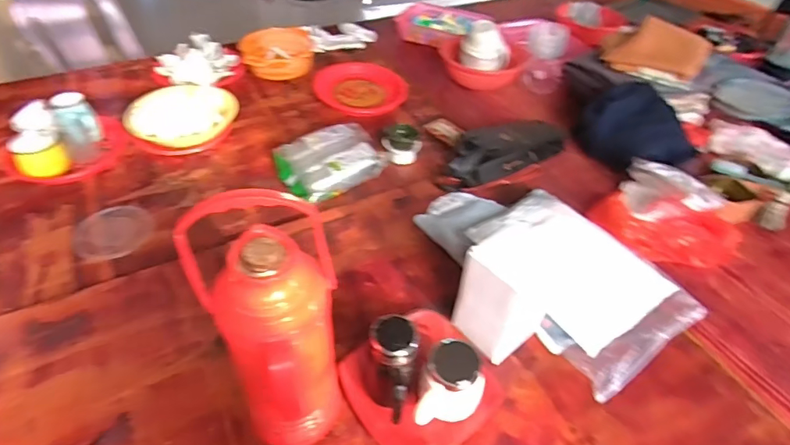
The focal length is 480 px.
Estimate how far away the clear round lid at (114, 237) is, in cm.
98.0
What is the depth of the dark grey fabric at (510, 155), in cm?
114.4
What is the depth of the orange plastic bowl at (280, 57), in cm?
150.0
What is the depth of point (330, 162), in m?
1.094
